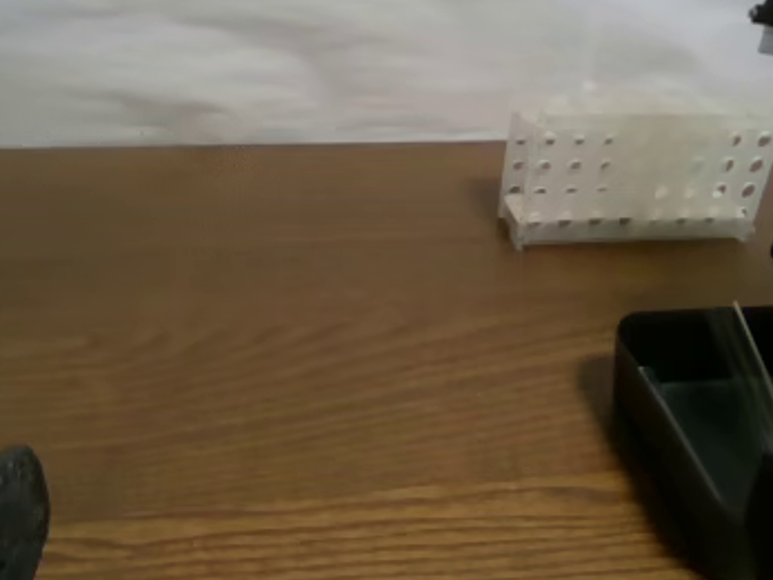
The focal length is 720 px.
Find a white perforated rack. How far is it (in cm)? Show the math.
Location: (616, 178)
Edge pixels: (503, 180), (767, 180)
Span in the image = 767 − 503 = 264 px
Real span ≈ 18.7 cm
Depth = focal length × real span / span in the image = 720 × 18.7 / 264 = 51.0 cm
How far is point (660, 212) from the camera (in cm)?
50.4
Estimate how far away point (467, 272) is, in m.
0.471
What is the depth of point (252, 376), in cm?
37.6
